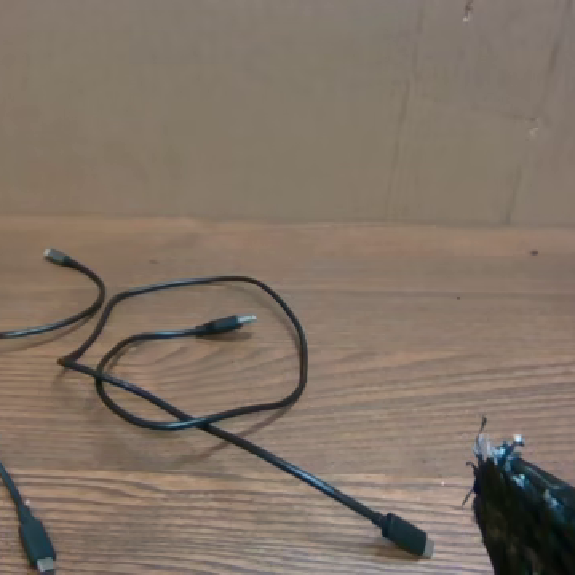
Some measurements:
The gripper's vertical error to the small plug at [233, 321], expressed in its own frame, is 0.136 m down.
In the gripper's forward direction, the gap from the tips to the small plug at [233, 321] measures 0.293 m.
